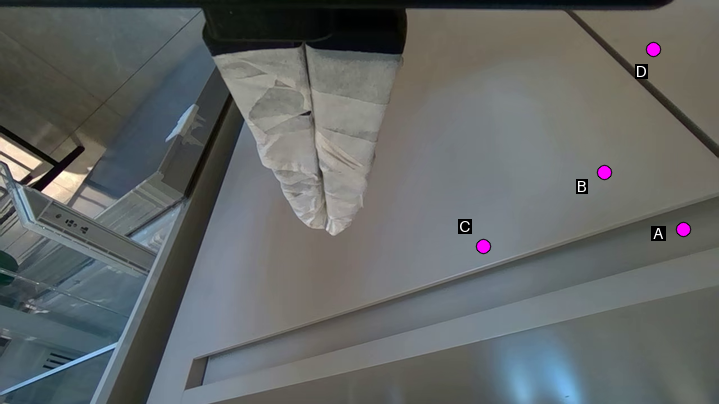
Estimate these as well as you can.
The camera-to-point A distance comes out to 164 millimeters.
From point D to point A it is 113 millimeters.
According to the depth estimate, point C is 203 millimeters from the camera.
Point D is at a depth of 210 millimeters.
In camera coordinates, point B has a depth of 185 millimeters.
